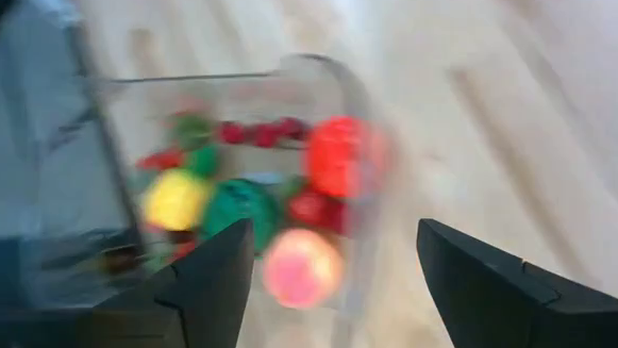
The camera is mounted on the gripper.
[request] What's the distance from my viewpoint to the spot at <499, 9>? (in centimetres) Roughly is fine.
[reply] 22 cm
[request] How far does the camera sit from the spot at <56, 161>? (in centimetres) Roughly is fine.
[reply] 43 cm
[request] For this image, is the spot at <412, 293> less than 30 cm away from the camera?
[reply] yes
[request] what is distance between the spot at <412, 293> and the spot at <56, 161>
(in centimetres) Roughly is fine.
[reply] 44 cm
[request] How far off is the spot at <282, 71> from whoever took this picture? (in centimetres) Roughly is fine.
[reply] 29 cm
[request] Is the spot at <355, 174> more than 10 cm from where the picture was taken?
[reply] yes
